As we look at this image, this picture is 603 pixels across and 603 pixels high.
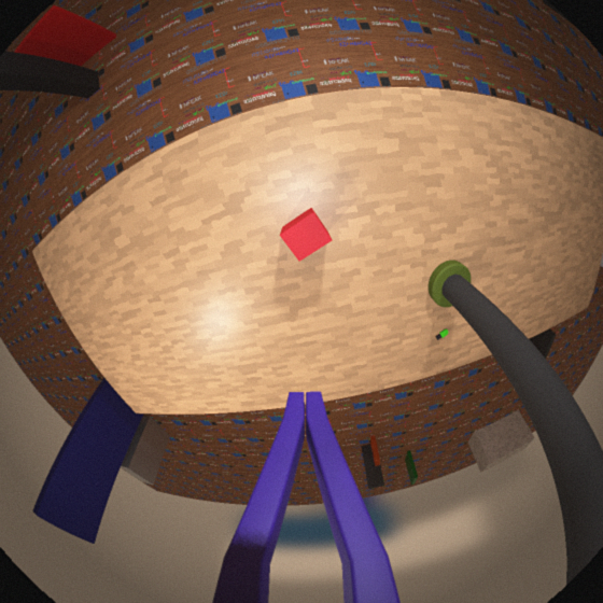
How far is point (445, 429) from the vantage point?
1925 mm

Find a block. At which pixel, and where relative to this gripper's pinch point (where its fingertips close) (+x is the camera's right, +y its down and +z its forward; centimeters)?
[305,234], offset (0.3, -14.1, 18.2)

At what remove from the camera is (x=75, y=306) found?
1.368 ft

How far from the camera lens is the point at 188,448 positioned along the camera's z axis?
2054 mm

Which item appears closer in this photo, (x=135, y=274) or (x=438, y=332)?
(x=135, y=274)

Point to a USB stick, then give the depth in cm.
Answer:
(442,334), 44.7 cm

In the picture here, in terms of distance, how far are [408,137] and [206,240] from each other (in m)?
0.355

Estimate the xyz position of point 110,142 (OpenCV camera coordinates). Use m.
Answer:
(-0.934, -0.777, 0.733)

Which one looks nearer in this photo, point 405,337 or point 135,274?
point 135,274

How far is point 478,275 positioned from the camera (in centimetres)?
38.8

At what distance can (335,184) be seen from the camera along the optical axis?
320 millimetres

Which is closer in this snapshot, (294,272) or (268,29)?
(294,272)

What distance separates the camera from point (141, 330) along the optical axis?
447 millimetres

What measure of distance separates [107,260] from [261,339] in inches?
14.00

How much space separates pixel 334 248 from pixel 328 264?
0.092ft

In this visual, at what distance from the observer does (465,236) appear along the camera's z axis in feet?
1.153

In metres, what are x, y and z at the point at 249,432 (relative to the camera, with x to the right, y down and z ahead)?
(-0.439, 1.099, 1.795)

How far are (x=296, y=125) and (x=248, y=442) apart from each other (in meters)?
2.261

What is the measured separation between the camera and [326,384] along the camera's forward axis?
521mm
